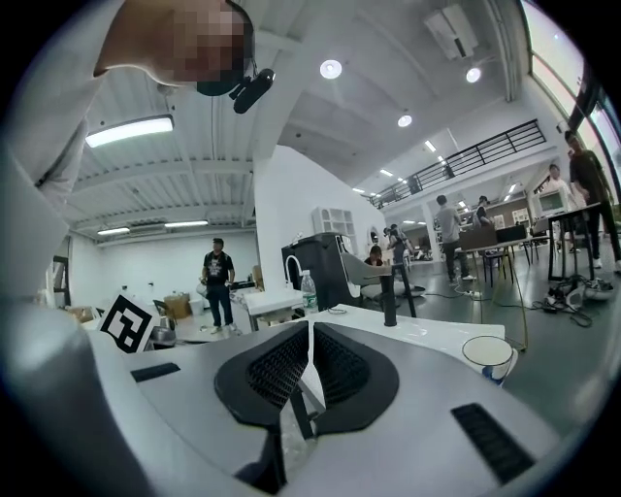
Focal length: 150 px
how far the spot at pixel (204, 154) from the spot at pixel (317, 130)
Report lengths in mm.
It comes to 4565 mm.
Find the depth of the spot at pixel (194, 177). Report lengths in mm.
Close to 2030 mm.
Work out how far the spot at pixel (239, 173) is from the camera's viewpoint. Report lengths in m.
That's 2.046 m.
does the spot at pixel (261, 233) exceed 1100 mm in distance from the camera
yes
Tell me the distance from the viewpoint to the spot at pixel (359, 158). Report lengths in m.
6.104 m, roughly.
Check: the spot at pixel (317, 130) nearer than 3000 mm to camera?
no
